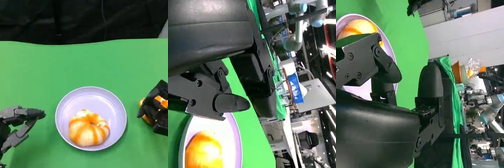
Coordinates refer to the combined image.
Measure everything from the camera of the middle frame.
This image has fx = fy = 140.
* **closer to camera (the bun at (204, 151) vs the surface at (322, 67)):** The bun at (204, 151)
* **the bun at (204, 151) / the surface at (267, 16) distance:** 5.5 ft
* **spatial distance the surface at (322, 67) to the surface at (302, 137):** 13.3 ft
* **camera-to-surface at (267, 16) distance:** 5.2 ft
